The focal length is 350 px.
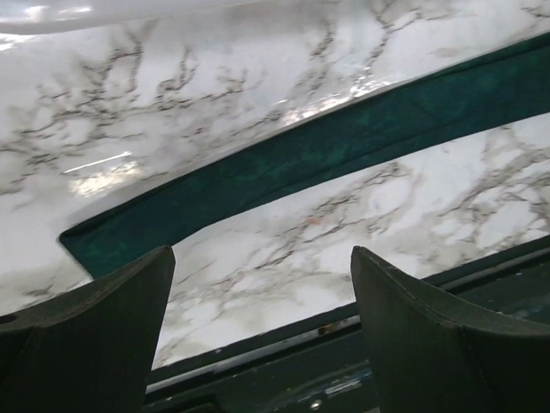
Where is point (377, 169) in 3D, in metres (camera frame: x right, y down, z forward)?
(0.071, -0.026, 0.242)

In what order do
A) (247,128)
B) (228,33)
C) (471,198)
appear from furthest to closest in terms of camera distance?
(471,198), (247,128), (228,33)

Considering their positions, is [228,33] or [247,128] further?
[247,128]

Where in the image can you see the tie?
(342, 140)

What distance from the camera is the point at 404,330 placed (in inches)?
3.53

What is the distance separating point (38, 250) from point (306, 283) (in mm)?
185

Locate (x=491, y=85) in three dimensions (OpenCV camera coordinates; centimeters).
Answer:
(14.5, -8.1, 23.1)

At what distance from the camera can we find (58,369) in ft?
0.236

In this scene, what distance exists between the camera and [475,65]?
0.737 ft

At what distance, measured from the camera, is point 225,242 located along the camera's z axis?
239mm

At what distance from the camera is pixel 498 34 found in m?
0.219

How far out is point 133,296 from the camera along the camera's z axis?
0.356 ft

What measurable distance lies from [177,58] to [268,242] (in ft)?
0.430

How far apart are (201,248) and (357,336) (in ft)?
0.575

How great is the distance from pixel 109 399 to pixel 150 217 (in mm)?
132

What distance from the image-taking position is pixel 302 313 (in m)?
0.288

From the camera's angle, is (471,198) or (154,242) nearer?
(154,242)

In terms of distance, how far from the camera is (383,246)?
276mm
